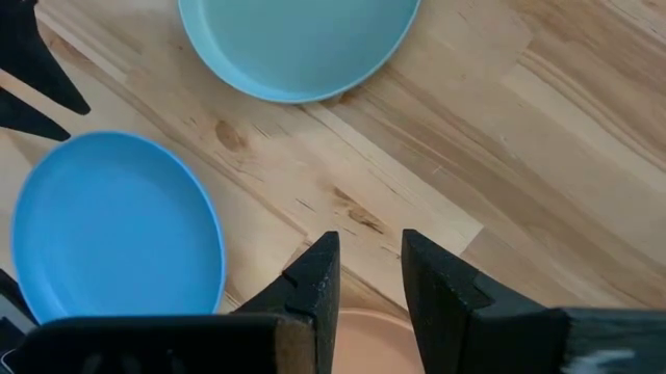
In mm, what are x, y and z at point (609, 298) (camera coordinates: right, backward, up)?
(192, -238, -79)

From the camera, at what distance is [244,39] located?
26.9 cm

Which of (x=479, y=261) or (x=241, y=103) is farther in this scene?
(x=241, y=103)

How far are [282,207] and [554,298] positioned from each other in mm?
216

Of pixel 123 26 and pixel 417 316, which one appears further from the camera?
pixel 123 26

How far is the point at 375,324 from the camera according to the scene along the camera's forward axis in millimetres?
266

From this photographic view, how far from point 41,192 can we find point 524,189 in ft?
1.300

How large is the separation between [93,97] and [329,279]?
1.088ft

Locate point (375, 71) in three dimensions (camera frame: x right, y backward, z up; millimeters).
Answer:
(25, -236, 82)

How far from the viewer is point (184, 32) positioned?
28.0 cm

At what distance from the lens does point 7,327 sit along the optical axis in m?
0.305

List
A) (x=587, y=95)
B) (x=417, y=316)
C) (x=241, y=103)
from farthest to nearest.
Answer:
(x=241, y=103) > (x=587, y=95) > (x=417, y=316)

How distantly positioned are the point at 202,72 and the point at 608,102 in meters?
0.305

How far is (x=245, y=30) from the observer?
26.9 centimetres

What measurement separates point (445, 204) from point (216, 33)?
8.91 inches

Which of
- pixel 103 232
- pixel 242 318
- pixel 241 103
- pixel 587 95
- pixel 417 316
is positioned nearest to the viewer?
pixel 242 318

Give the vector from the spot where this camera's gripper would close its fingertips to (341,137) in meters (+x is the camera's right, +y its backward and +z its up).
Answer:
(-0.008, -0.154, 0.058)

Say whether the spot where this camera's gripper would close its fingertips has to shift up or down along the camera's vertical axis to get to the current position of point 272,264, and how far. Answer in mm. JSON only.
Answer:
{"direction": "down", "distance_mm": 46}

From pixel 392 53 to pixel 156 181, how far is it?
220 millimetres

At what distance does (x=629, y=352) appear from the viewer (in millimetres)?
36

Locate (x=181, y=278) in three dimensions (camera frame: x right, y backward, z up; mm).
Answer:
(-137, -293, -80)

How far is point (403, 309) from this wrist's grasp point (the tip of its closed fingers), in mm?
179

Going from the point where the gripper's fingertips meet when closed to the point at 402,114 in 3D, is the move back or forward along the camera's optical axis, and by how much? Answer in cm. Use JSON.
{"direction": "forward", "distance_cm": 14.5}

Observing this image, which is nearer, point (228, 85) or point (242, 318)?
point (242, 318)

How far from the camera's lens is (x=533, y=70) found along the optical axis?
23.5 cm

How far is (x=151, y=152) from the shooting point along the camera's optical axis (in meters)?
0.267

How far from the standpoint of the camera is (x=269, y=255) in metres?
0.282
